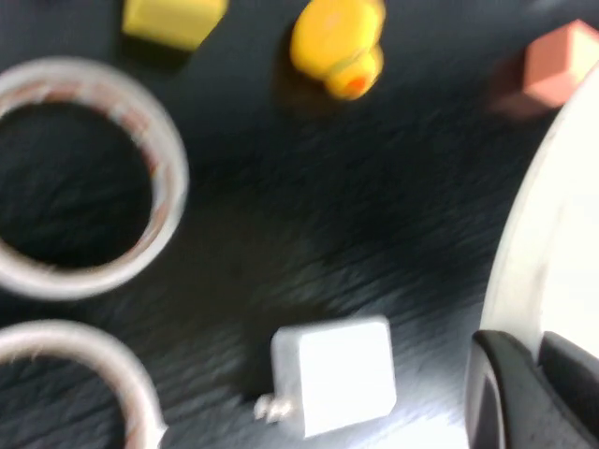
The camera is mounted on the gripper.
How wide should I open the fingers to get around the white block at (331,375)? A rough figure will do.
Approximately 6 cm
Between the white block at (331,375) and the yellow block at (173,18), how far is it? A rough figure will do.
Approximately 19 cm
